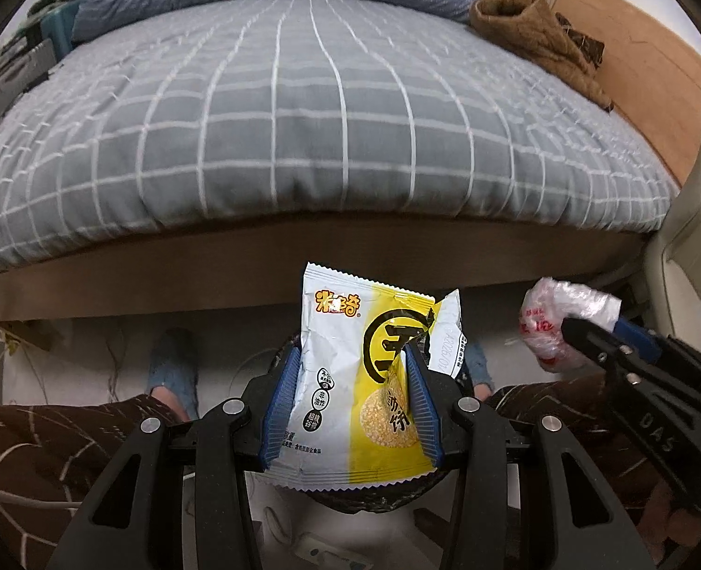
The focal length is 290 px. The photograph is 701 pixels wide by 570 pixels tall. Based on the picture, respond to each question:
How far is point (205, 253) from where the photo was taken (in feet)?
0.809

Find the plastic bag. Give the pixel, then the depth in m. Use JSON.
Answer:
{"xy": [552, 323], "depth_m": 0.136}

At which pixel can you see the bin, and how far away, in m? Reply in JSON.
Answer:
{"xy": [352, 500], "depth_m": 0.275}

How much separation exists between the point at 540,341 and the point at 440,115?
0.176 meters

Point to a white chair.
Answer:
(697,221)

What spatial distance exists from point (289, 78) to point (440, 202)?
153 millimetres

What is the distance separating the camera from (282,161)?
16.9cm

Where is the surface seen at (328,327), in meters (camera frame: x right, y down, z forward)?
(-0.010, 0.019, 0.131)

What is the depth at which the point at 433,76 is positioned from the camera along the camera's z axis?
0.208 m

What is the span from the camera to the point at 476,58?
1.079ft

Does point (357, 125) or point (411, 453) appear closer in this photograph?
point (411, 453)

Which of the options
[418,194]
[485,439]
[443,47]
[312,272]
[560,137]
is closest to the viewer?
[485,439]

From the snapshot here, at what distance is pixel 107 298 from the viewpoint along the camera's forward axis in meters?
0.280

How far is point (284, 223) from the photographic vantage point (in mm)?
235

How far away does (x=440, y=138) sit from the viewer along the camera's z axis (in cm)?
18.5

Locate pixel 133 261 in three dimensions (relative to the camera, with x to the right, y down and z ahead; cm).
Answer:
(-21.8, -2.4, 22.8)

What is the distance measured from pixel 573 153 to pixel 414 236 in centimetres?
22.8

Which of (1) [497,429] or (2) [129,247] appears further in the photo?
(2) [129,247]

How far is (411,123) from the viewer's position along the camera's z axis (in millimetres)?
180

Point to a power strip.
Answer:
[329,557]

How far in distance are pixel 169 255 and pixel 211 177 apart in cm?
12.0
